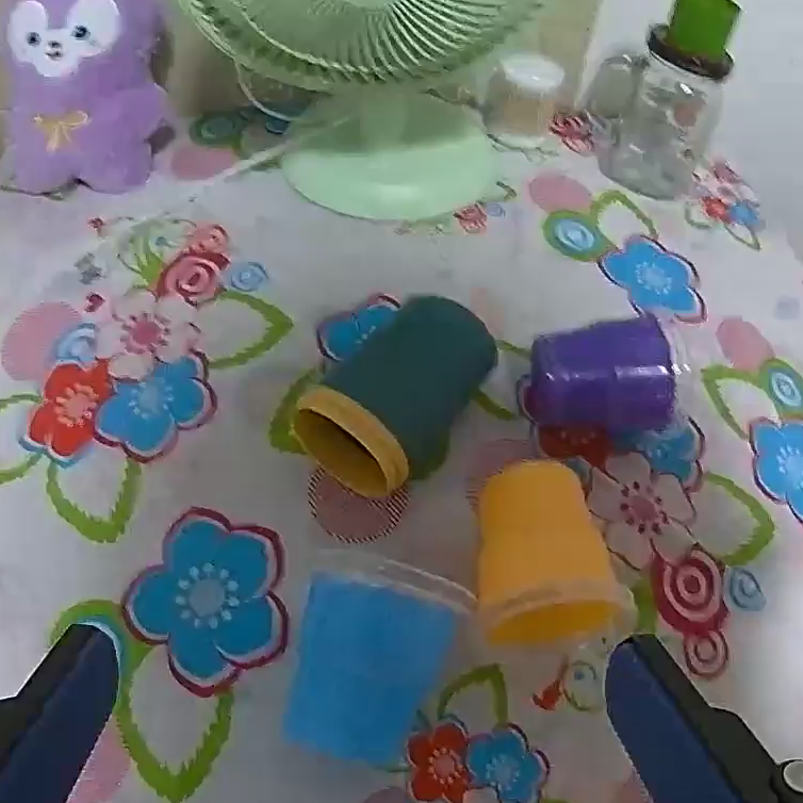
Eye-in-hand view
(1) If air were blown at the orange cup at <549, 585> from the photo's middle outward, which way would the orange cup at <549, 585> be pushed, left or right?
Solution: right
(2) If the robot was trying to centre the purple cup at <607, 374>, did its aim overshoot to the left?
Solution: yes
